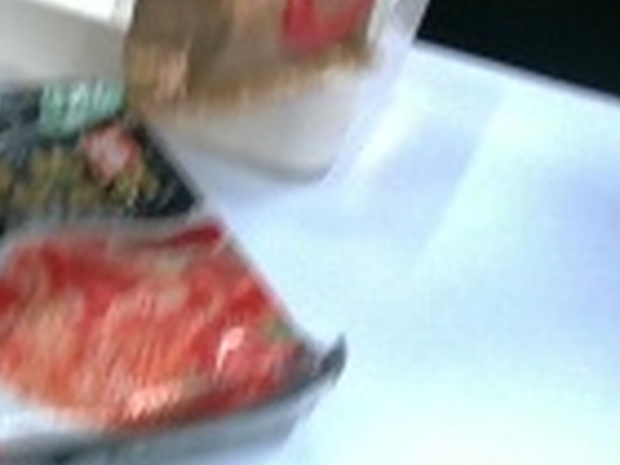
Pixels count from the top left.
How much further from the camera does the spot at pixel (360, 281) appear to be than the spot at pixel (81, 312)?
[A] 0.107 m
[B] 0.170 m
A
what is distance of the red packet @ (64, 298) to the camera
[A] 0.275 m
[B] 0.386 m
A
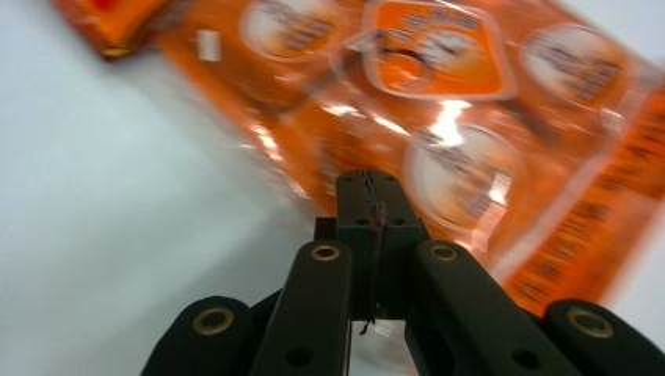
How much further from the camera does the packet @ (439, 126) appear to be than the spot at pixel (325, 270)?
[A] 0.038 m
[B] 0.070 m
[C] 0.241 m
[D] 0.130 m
A
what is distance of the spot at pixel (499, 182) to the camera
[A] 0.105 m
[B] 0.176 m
A
